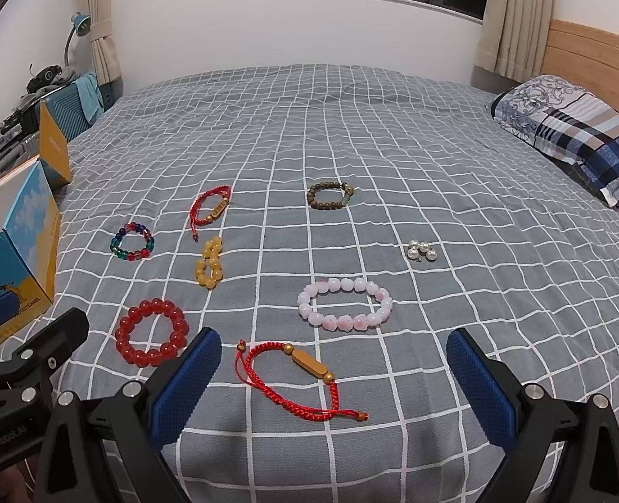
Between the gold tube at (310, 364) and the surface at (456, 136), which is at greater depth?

The surface at (456, 136) is the farther one.

